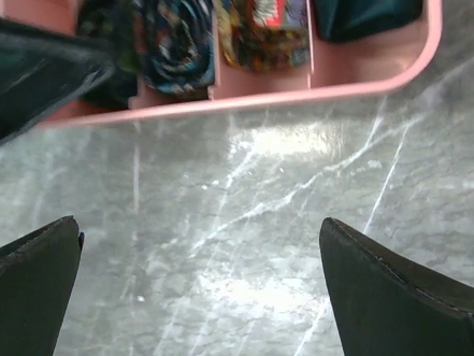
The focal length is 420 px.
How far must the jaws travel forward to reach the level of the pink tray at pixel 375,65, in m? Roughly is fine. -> I'd say 0.16m.
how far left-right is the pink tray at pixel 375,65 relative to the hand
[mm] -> 114mm to the right, more or less.
